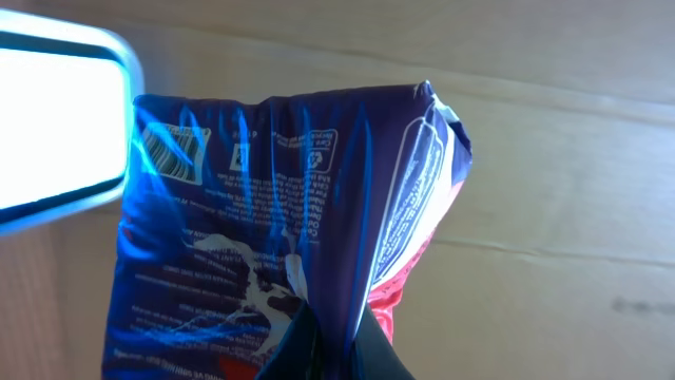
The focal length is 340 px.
1. Compute the norm of the vector from point 456,359 to point 87,50. Measure in metres. A rough figure will do.
That's roughly 0.37 metres.
2. what depth is point 87,50 at
Measure in metres. A rough figure will do.
0.15 metres, roughly.
3. Range to point 495,335, in metres? A rough figure will do.
0.33 metres.
4. What distance is there between point 495,335 and point 347,250, in metres? A rough figure will do.
roughly 0.31 metres
5. Camera-to-point 576,139 range, in metres? A rough figure will do.
0.27 metres.
6. Please determine whether point 347,250 is closer to the camera than point 456,359. Reply YES or NO.
YES
7. Which has the larger depth value, point 591,255 or point 367,174?
I'd go with point 591,255.
